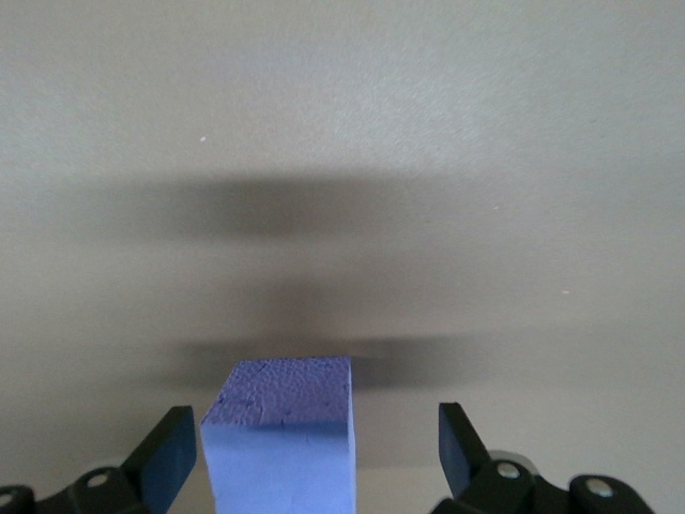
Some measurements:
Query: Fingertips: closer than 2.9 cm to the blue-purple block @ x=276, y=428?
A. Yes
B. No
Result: A.
